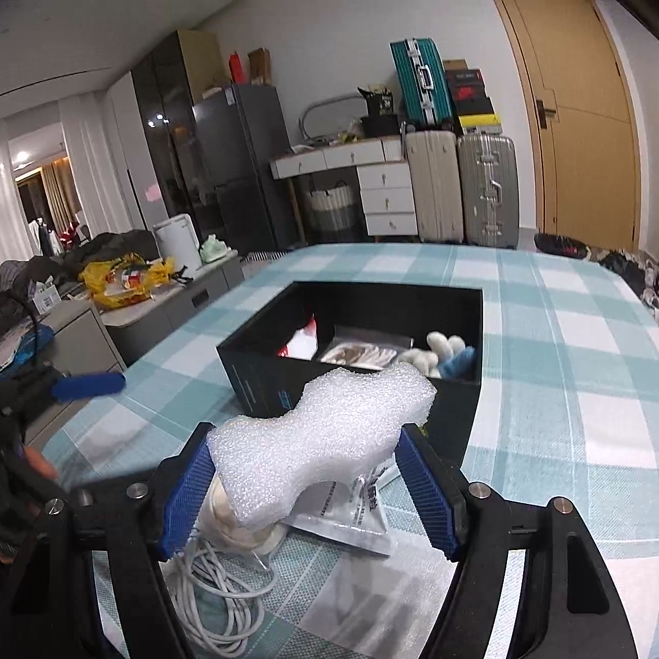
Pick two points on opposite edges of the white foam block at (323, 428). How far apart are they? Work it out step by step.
True size ≈ 4.2 cm
Endpoints: (304, 388), (350, 484)
Size in the image = √((350 - 304)² + (484 - 388)²) = 106 px
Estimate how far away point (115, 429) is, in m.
0.278
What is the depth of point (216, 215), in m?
2.563
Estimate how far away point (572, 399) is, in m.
0.188
